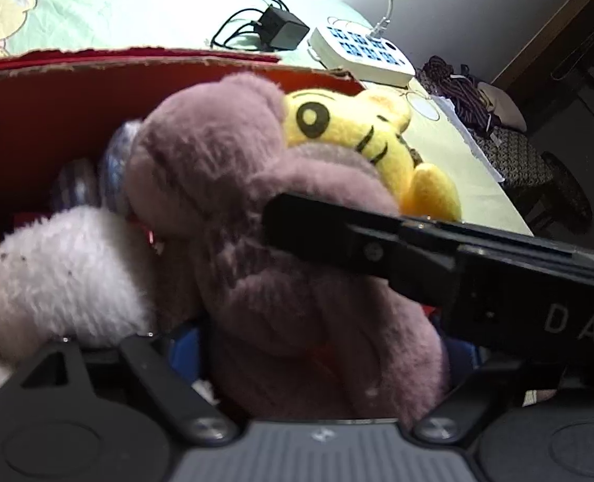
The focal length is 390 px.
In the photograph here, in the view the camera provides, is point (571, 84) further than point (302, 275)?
Yes

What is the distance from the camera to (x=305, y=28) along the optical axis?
459mm

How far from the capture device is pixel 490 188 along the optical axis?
53.0 centimetres

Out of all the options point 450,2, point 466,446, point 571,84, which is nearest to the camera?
point 466,446

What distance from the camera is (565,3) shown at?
3.247 feet

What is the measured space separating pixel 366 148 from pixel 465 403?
11.9 cm

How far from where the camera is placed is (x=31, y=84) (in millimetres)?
121

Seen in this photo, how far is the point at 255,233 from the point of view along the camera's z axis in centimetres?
11.7

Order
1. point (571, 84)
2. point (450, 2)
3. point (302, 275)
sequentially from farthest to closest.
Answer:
point (571, 84), point (450, 2), point (302, 275)

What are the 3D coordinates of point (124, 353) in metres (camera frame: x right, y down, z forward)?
(-0.043, 0.028, 0.087)

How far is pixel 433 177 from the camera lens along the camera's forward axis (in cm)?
15.9

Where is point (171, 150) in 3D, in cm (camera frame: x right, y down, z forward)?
(-4.1, -2.9, 12.0)

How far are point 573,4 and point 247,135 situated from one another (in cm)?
156.8

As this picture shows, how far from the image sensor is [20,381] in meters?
0.07

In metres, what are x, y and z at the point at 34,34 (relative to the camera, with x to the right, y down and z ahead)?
(-0.272, -0.201, 0.288)

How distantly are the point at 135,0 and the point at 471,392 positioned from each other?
522 millimetres

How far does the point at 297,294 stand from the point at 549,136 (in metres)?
2.87

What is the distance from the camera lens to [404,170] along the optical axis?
0.534 ft

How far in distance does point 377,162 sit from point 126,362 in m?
0.12

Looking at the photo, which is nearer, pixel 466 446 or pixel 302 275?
pixel 466 446

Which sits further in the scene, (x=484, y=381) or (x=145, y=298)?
(x=145, y=298)

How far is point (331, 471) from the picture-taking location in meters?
0.05
